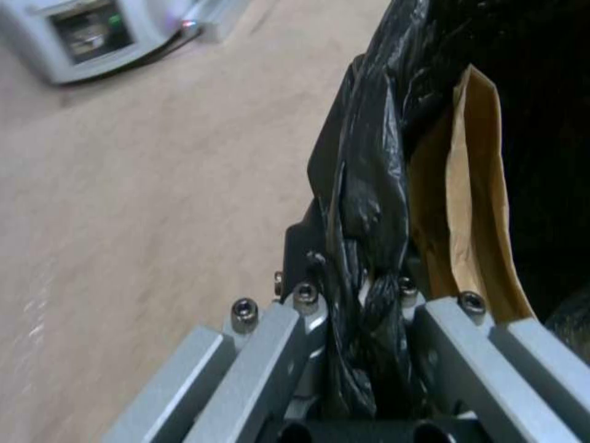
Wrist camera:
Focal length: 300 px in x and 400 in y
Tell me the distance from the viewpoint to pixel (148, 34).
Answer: 824 mm
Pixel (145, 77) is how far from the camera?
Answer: 848 mm
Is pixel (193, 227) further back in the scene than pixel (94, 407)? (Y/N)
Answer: Y
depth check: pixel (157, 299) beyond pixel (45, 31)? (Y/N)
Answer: N
